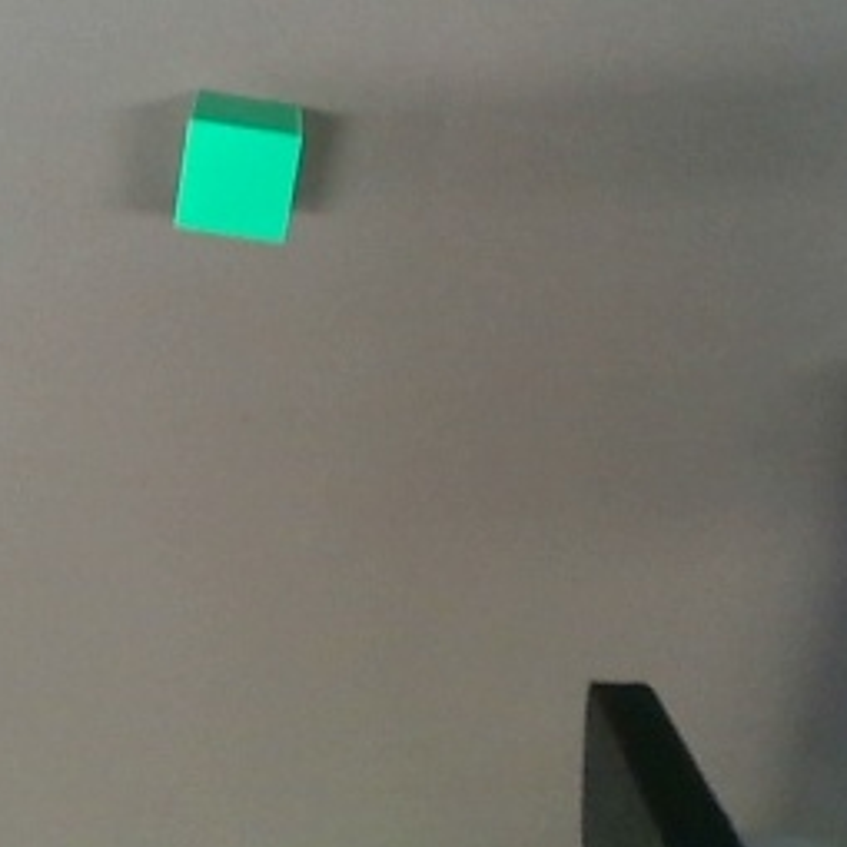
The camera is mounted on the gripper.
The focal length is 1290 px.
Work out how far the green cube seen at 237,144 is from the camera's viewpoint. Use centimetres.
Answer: That's 38.7cm.
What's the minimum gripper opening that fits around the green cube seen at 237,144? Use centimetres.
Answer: 3.3cm
